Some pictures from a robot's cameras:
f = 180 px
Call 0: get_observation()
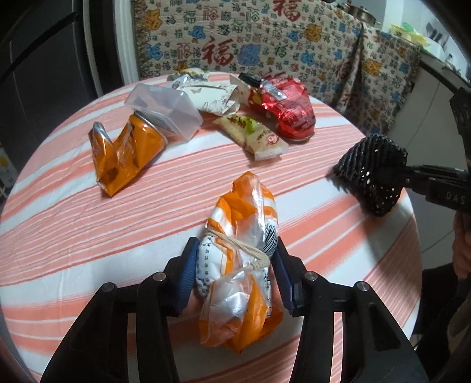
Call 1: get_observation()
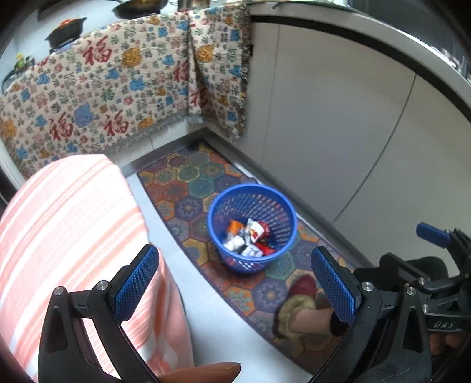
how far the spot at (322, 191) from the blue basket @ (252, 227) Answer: I'd say 29.0 cm.
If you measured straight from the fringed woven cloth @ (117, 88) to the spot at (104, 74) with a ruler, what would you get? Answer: Roughly 9.4 cm in a straight line.
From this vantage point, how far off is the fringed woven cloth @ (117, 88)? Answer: The depth is 54.6 cm.
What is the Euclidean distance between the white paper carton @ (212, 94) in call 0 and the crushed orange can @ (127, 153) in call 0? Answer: They're about 12.4 cm apart.
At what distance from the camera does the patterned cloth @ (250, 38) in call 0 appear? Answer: 48.4 cm from the camera.
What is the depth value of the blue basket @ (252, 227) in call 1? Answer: Its depth is about 64.3 cm.
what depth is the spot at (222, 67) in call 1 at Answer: That's 59.7 cm.
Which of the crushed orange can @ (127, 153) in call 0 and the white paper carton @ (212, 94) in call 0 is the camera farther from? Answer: My answer is the white paper carton.
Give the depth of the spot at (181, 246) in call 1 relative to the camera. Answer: It's roughly 69.6 cm from the lens.
